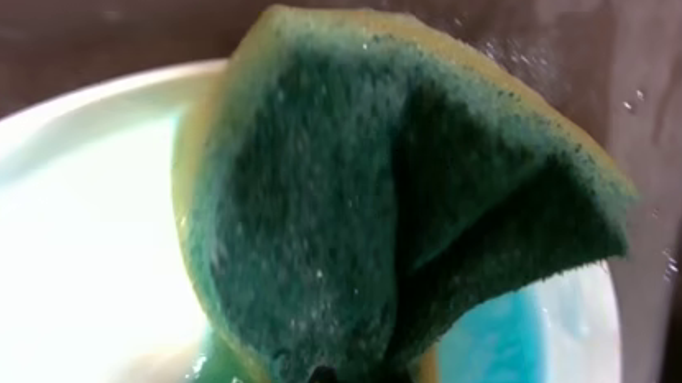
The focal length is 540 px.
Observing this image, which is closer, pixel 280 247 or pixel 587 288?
pixel 280 247

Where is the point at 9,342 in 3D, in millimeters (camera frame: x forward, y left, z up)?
(95, 58, -27)

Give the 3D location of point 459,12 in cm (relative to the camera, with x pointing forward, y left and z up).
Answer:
(12.3, -2.7, 4.1)

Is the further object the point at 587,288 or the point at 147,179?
the point at 587,288

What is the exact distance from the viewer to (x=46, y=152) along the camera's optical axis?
0.280 ft

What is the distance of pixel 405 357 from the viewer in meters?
0.091

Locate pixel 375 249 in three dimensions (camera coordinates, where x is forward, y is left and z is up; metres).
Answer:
(0.092, -0.006, -0.010)

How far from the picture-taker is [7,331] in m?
0.094

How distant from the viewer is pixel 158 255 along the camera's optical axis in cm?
9.4

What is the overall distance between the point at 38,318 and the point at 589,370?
0.492ft

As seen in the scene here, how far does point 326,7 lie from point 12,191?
6.5 centimetres

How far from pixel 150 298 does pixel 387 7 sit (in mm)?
75

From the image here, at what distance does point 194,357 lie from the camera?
102mm

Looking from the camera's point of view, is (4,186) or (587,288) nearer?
(4,186)

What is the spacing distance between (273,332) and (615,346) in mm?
129

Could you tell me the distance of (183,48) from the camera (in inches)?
3.83

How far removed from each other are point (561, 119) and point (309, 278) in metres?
0.089

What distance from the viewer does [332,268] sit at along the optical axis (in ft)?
0.302

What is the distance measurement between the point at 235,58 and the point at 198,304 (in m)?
0.044

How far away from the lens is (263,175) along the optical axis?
0.090m

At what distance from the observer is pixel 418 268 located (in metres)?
0.094
